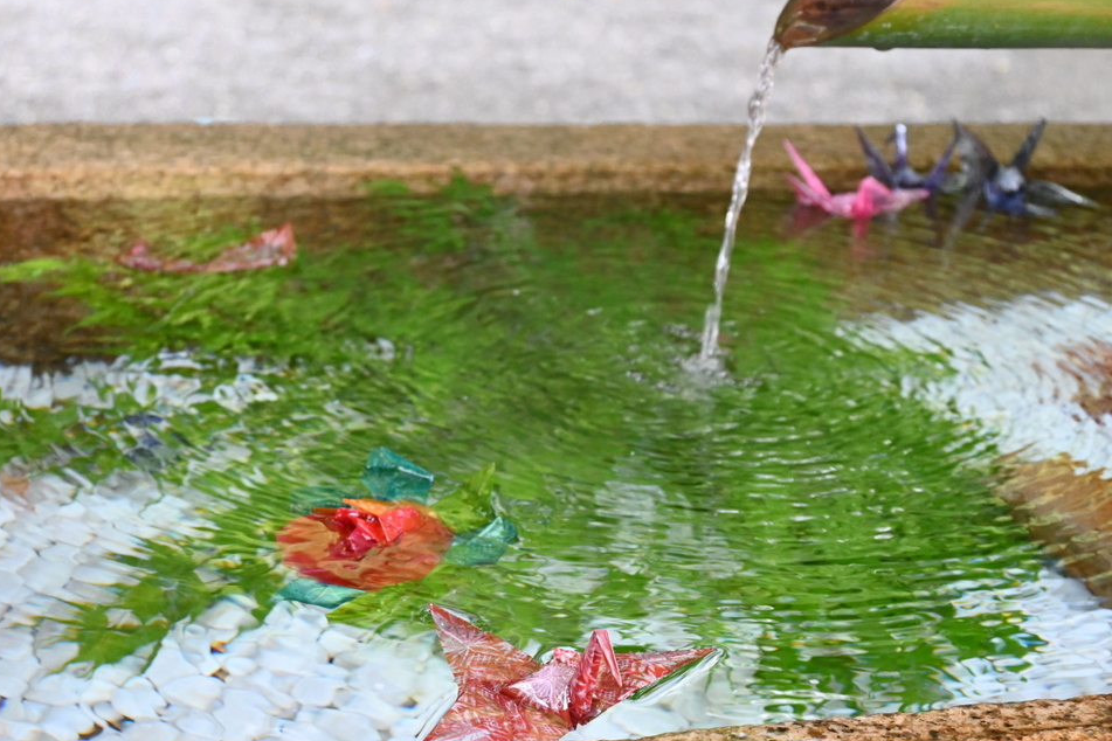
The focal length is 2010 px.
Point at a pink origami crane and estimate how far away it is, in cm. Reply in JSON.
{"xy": [534, 687], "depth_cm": 80.3}
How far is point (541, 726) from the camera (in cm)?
79.2
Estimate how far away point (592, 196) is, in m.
1.29
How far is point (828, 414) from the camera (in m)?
1.08
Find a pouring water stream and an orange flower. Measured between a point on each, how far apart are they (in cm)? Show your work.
Pouring water stream: pixel (738, 206), depth ≈ 117.7 cm
Orange flower: pixel (366, 544), depth ≈ 91.7 cm
Offset in the image plane ≈ 26.3 cm
Depth offset = 117.7 - 91.7 = 26.0 cm
Straight-line distance = sqrt(offset in the image plane^2 + depth offset^2) = sqrt(26.3^2 + 26.0^2) = 37.0 cm
